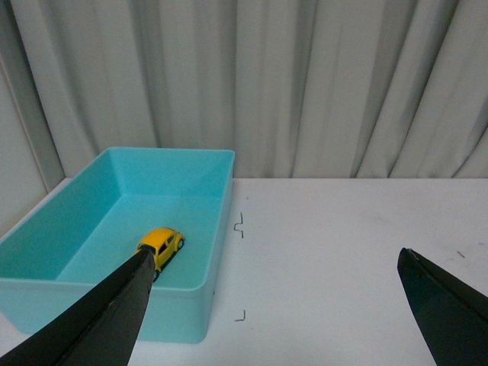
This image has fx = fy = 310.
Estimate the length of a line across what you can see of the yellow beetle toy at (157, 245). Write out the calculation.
Real span: about 4.9 cm
Opposite edges: (145, 235), (171, 257)
Apparent span = sqrt((171 - 145)^2 + (257 - 235)^2) = 34 px
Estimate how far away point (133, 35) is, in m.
0.461
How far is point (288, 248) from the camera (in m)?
0.475
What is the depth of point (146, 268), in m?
0.093
